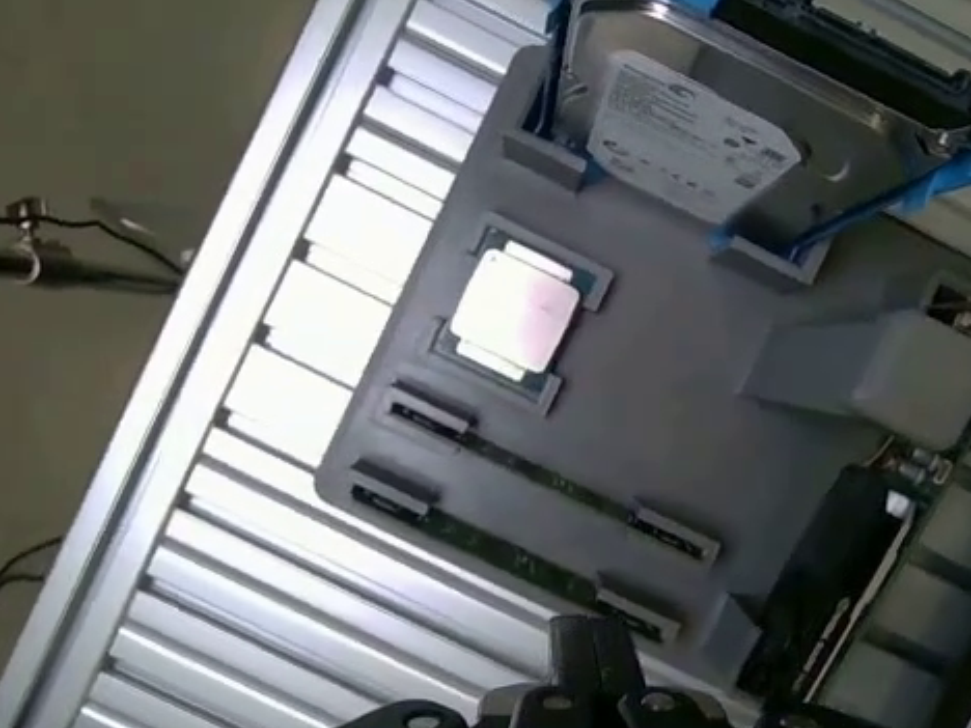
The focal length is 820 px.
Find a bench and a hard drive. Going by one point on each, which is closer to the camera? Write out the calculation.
Bench: at (281, 500), depth ≈ 35.0 cm
Hard drive: at (691, 127), depth ≈ 23.8 cm
Compare the depths: 23.8 < 35.0
Answer: hard drive
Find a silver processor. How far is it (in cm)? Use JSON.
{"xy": [517, 314], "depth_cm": 32.1}
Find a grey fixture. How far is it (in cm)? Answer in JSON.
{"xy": [691, 395], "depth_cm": 33.7}
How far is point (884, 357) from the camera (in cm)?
20.1
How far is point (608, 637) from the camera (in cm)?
14.0
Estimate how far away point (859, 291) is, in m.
0.335
